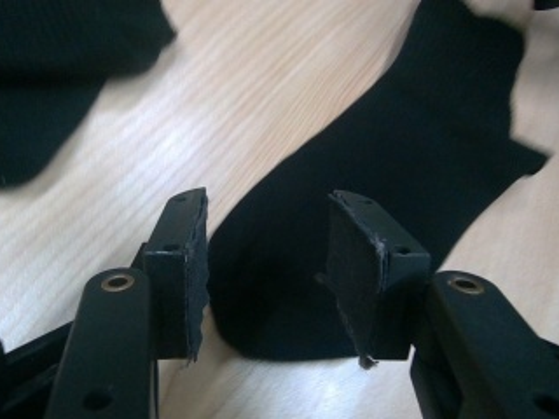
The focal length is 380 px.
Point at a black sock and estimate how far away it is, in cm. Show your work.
Location: (418, 151)
Endpoints: (316, 136), (446, 253)
Size in pixels = √((446 - 316)² + (253 - 136)²) = 175 px
Real size ≈ 7.7 cm
Depth = focal length · real size / size in pixels = 380 · 7.7 / 175 = 16.7 cm
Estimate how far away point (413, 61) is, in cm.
21.4
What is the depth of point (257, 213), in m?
0.15
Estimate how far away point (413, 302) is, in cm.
6.6
